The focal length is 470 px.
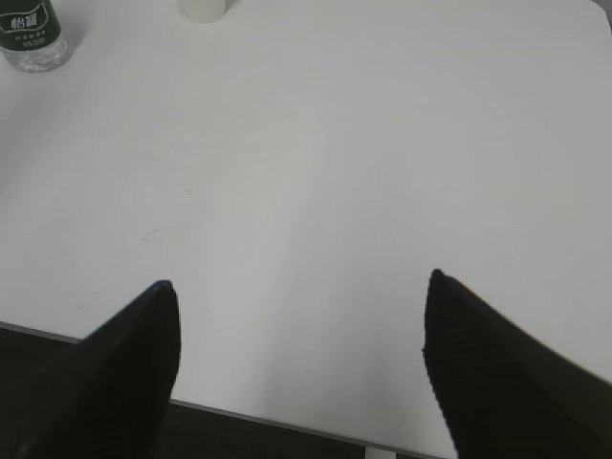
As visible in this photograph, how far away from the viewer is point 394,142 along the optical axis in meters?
0.461

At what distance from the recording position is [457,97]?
504mm

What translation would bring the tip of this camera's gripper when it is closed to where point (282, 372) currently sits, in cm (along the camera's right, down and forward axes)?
(-1.7, 8.7, 20.8)

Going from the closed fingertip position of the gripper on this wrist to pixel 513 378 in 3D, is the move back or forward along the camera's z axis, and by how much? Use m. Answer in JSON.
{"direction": "back", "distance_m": 0.043}

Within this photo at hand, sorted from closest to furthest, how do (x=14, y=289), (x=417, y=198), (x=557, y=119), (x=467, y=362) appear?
1. (x=467, y=362)
2. (x=14, y=289)
3. (x=417, y=198)
4. (x=557, y=119)

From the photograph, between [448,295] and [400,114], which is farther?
[400,114]

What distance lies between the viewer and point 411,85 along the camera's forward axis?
20.03 inches

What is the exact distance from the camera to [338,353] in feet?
1.114

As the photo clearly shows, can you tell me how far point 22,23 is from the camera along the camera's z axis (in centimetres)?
42.9

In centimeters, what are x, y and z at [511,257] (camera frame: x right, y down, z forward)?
(17.0, 3.8, 39.6)

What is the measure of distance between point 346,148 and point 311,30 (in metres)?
0.184

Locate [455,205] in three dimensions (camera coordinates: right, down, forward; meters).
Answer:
(0.133, -0.006, 0.423)

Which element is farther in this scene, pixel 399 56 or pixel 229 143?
pixel 399 56

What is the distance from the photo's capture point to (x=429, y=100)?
49.7cm

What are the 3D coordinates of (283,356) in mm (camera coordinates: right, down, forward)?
(-18, 103, 336)

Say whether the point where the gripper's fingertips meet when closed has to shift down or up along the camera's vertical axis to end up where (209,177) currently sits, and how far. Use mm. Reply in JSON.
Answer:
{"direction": "up", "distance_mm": 57}

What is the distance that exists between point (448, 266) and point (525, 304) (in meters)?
0.065

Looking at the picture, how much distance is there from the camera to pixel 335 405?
12.59 inches

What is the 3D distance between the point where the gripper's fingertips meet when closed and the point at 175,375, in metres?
0.035

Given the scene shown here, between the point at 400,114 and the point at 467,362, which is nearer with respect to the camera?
the point at 467,362

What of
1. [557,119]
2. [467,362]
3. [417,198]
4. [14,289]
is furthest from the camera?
[557,119]

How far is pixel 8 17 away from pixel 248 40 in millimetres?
229

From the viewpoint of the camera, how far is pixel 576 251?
0.404 meters

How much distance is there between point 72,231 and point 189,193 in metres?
0.097

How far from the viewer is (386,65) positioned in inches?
20.68

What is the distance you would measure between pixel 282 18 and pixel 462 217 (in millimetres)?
320

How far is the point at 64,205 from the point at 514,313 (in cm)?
37.3
